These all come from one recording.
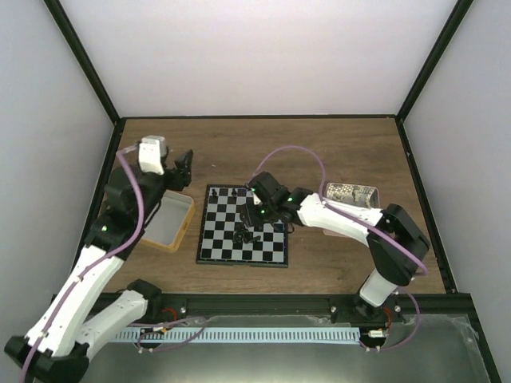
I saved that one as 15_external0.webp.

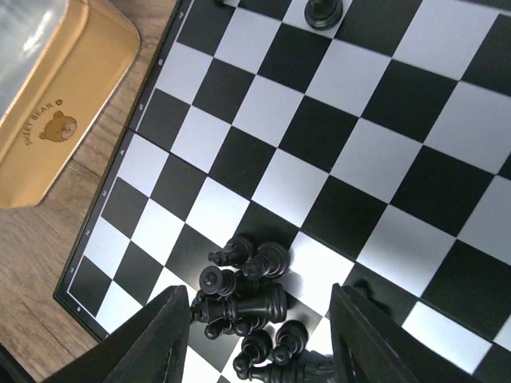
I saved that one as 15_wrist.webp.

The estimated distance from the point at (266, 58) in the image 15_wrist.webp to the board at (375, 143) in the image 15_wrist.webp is 8 cm.
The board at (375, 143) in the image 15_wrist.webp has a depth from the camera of 15 cm.
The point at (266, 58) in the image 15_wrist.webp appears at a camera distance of 17 cm.
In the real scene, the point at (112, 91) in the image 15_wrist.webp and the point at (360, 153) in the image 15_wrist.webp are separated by 19 cm, point to point.
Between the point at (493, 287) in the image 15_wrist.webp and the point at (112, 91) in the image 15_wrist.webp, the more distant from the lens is the point at (112, 91) in the image 15_wrist.webp.
